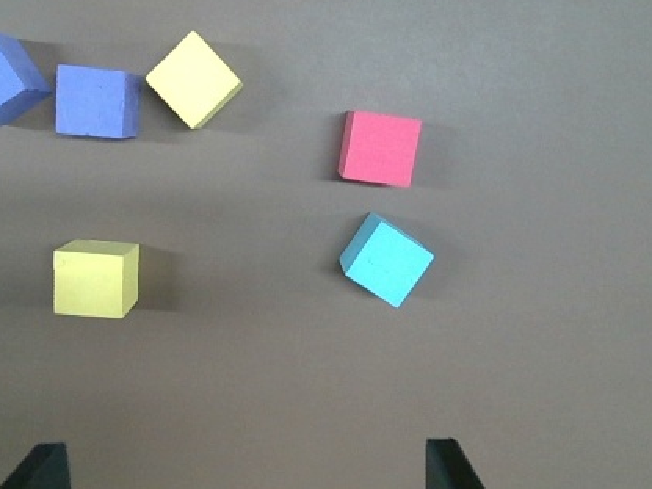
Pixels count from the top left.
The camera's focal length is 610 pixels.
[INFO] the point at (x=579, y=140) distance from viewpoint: 599 mm
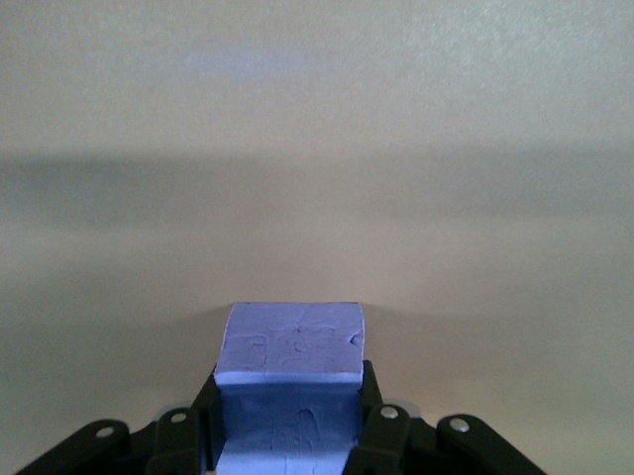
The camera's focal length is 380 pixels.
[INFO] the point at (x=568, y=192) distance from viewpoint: 170 mm
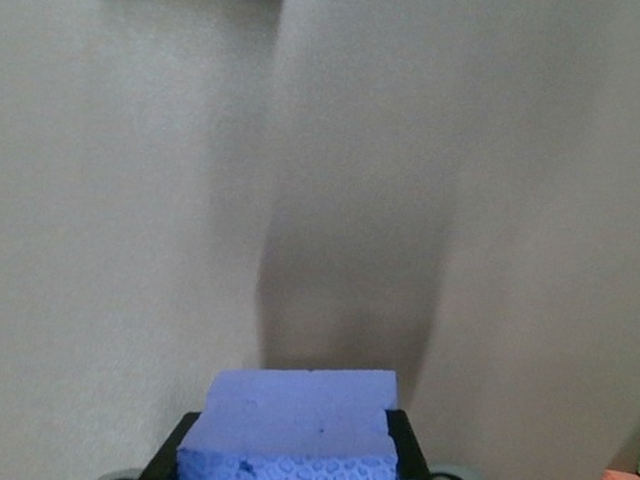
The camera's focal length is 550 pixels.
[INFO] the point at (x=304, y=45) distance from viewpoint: 201 mm
